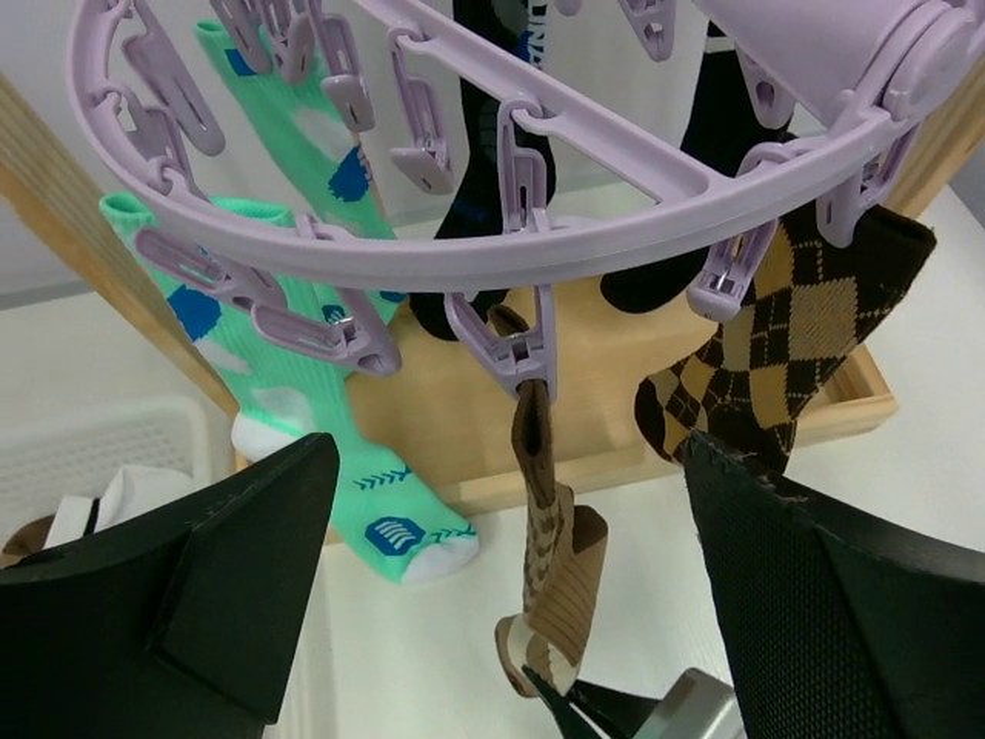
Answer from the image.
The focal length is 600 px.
With pixel x growing to the right, is the gripper's x-coordinate larger or smaller than the lilac plastic peg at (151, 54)'s in the camera image? Larger
Approaching the lilac plastic peg to sweep it apart from the diamond-patterned sock at (819, 296): come at it from the right or left, in camera terms? Right
Looking from the camera, should the label 'the diamond-patterned sock at (819, 296) is on the right of the soft mint-green sock at (388, 514)' be rejected? No
Sliding a ruler held flat across the picture from its top edge downward, which of the lilac plastic peg or the soft mint-green sock at (388, 514) does the ruler reach first? The lilac plastic peg
Is the claim 'the lilac plastic peg is nearer the camera than the soft mint-green sock at (388, 514)' true? Yes
If the camera were focused on the soft mint-green sock at (388, 514), would switching to the lilac plastic peg mean focusing farther away? No
